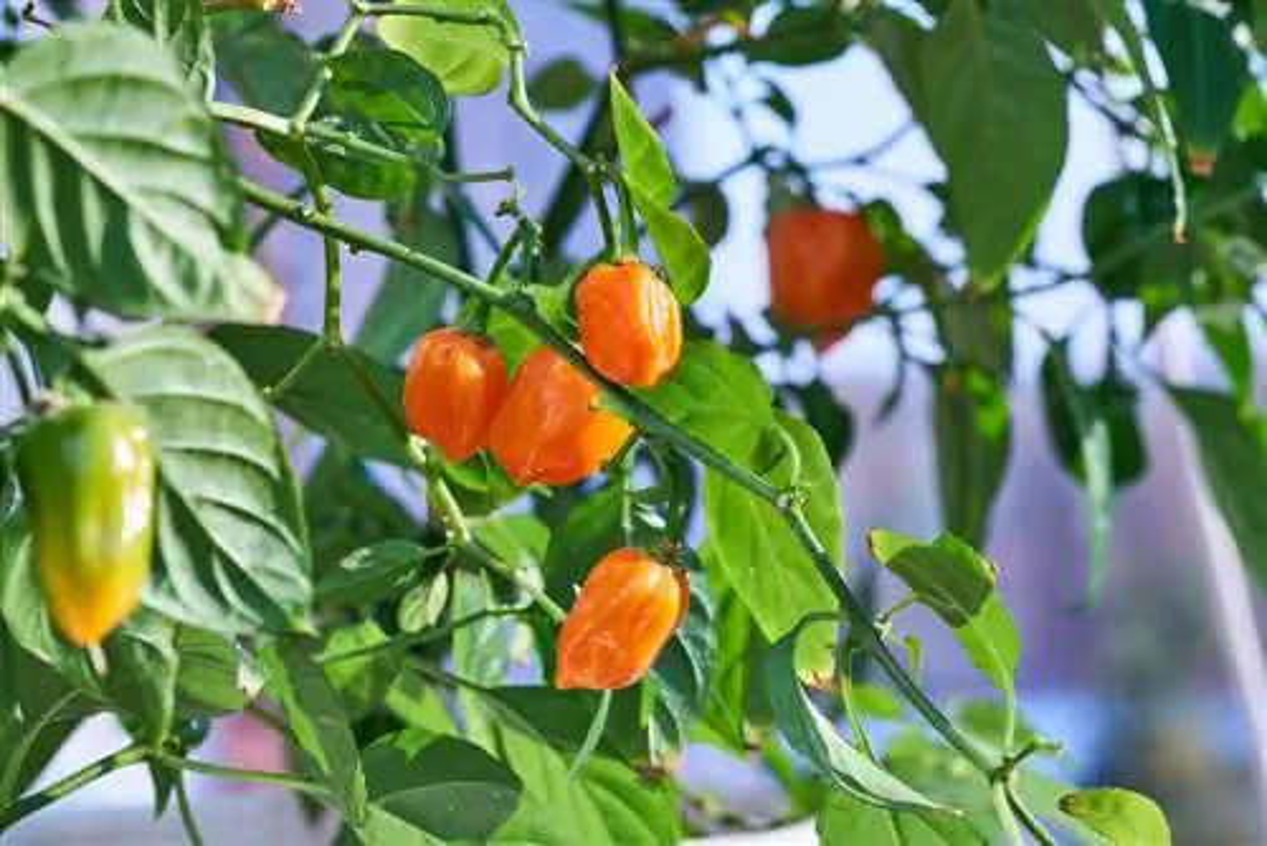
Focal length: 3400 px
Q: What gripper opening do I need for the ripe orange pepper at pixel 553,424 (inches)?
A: 1.2
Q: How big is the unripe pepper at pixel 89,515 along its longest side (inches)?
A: 1.7
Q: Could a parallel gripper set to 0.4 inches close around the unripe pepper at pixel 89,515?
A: No
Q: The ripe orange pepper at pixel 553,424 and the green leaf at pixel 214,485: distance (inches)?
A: 7.8
